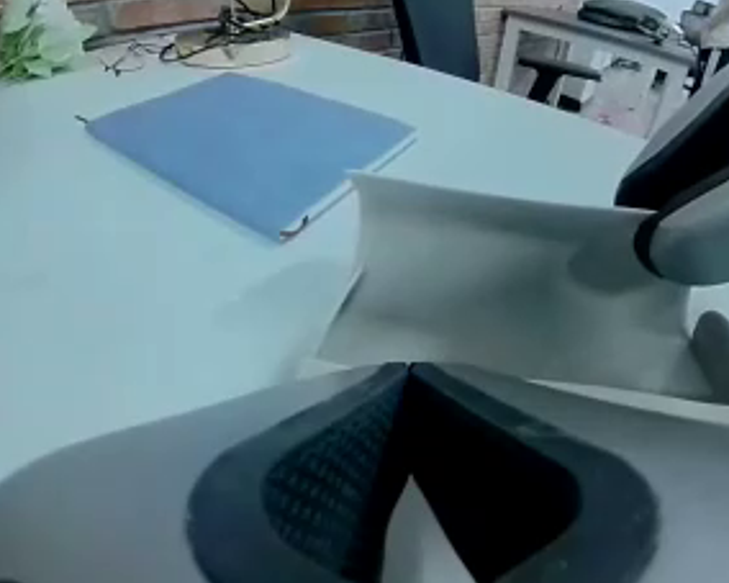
[request] Can you tell how far the spot at x=119, y=42 is from the camera? [millimetres]
[reply] approx. 490 mm
[request] The spot at x=270, y=37 is it farther from camera than the spot at x=481, y=62? Answer yes or no.
[reply] no
[request] In terms of distance to the camera, which is greater: the spot at x=180, y=88 or the spot at x=73, y=286?
[reply] the spot at x=180, y=88
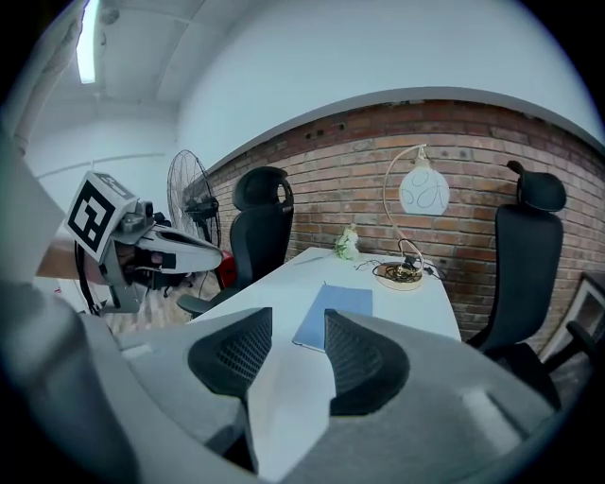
[request] Can you tell how far the spot at x=309, y=354 is from the camera? [millimetres]
[reply] approx. 232 mm
[request] The spot at x=327, y=208 is it farther from camera than the spot at x=212, y=143? Answer yes or no.
[reply] no
[request] In terms of distance to the camera, which is greater: the spot at x=401, y=160 or the spot at x=360, y=337?
[reply] the spot at x=401, y=160
